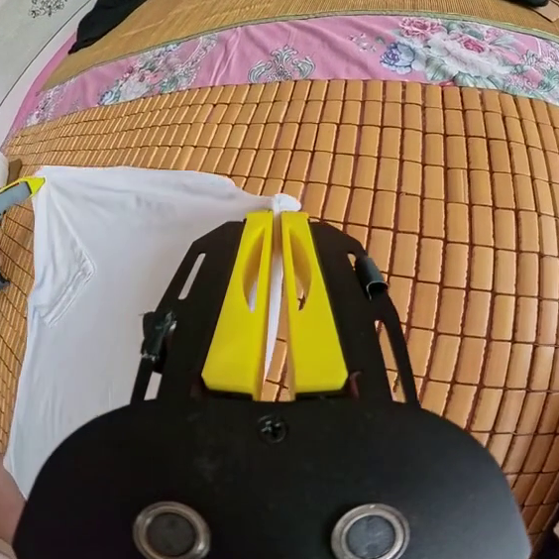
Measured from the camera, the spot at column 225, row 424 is 5.3 centimeters away.
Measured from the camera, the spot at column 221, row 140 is 28.3 centimeters away.
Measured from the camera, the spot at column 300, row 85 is 26.6 centimeters away.
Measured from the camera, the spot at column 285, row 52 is 28.8 centimeters away.
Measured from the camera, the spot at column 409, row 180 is 21.3 centimeters away.
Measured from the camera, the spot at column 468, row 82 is 20.6 centimeters away.
